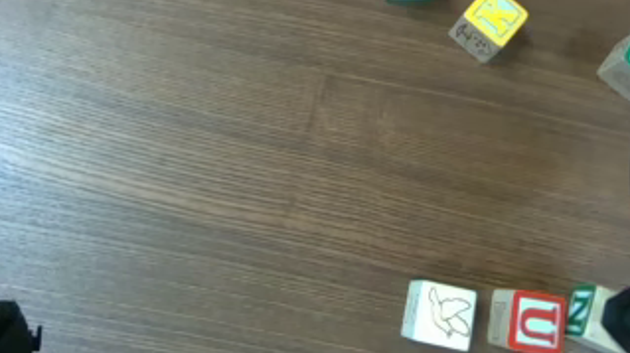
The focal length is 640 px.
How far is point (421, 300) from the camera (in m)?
0.33
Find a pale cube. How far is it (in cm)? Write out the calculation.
Pixel: (437, 322)
Edges: (406, 308), (472, 321)
Span in pixels = sqrt((472 - 406)^2 + (321 - 308)^2) = 67 px
Actual span: about 3.4 cm
Distance from the camera = focal length * actual span / span in pixels = 640 * 3.4 / 67 = 32.5 cm
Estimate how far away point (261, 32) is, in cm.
38.6
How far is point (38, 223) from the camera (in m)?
0.34
